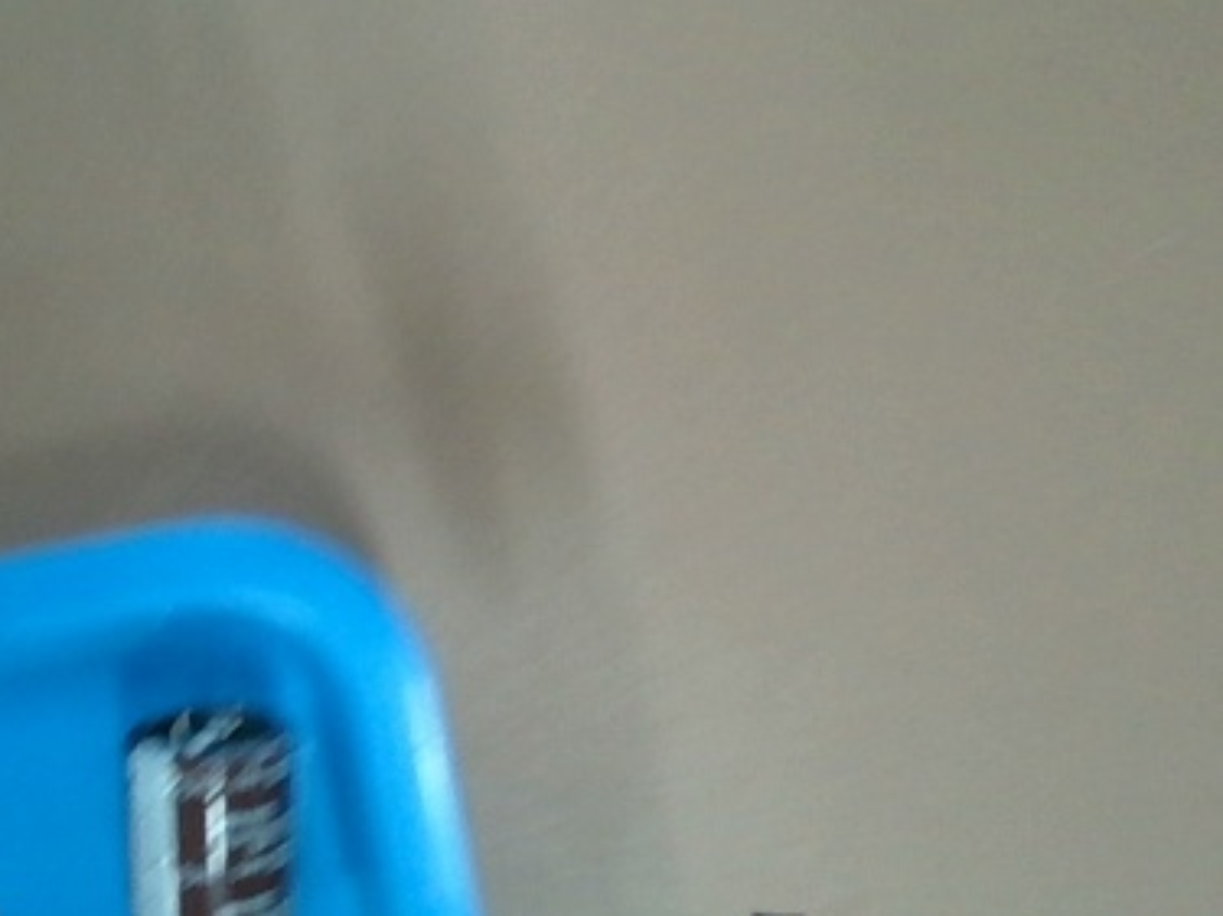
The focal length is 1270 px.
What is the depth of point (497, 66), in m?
0.224
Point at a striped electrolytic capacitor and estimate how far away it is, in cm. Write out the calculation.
Position in the image: (220, 855)
Edges: (132, 855), (291, 855)
Size in pixels = 291 − 132 = 159 px
Actual size ≈ 2.7 cm
Depth = focal length × actual size / size in pixels = 1270 × 2.7 / 159 = 21.6 cm
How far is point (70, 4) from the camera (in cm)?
21.8
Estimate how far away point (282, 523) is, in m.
0.235
